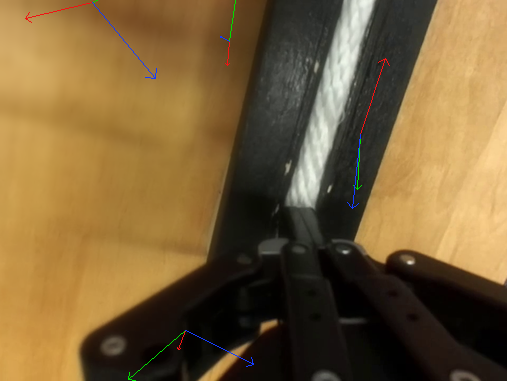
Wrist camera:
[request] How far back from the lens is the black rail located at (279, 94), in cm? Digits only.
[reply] 16.0
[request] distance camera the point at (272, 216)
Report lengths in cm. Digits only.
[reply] 17.5
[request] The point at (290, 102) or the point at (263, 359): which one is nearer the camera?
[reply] point at (263, 359)
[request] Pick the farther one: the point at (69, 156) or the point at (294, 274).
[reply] point at (69, 156)
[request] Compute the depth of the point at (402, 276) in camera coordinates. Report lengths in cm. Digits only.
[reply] 11.8
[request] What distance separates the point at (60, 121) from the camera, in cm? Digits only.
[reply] 19.5
